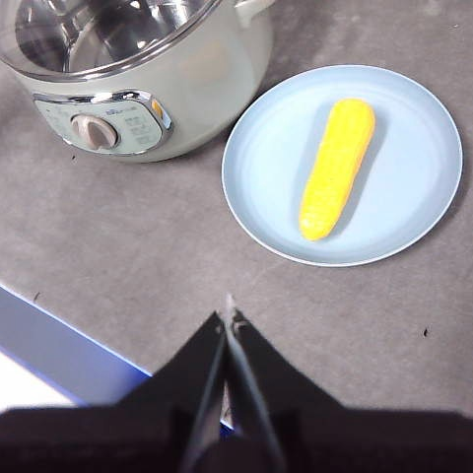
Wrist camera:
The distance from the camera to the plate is 37.8 cm.
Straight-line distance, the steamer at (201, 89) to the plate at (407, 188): 19.4 cm.
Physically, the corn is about 12.9 cm in length.
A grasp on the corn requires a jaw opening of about 3.5 cm.
